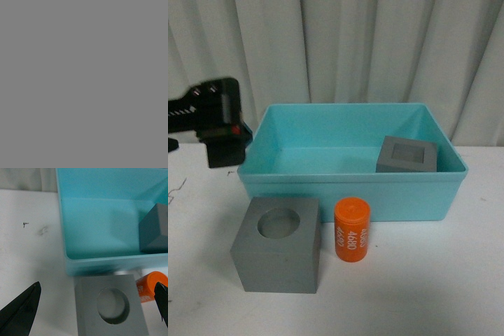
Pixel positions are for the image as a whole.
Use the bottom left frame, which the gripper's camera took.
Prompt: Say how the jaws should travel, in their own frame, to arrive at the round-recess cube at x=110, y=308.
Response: 32 mm right, then 98 mm down, then 56 mm forward.

